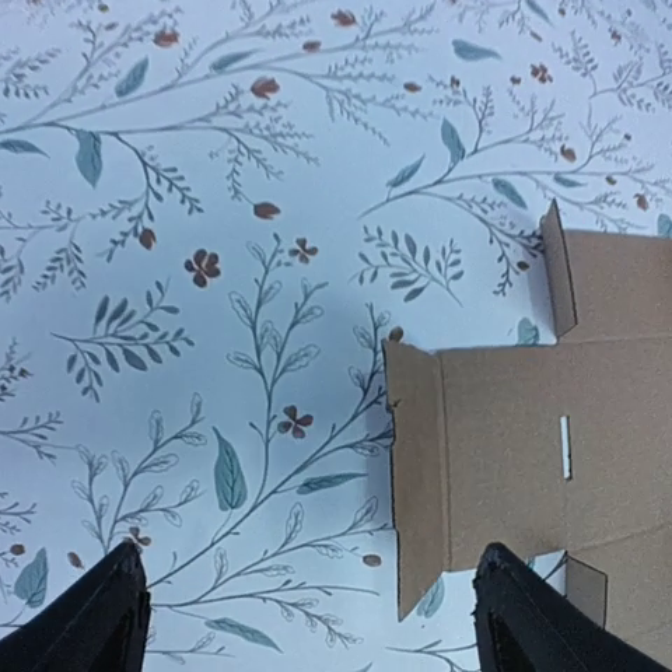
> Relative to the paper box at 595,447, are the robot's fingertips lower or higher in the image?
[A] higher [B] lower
[B] lower
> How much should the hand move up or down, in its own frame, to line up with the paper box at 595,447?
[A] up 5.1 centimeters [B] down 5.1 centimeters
[B] down 5.1 centimeters
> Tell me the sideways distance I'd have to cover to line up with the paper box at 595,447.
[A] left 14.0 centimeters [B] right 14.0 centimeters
[B] right 14.0 centimeters
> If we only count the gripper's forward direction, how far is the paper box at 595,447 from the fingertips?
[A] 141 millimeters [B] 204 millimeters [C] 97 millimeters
[C] 97 millimeters
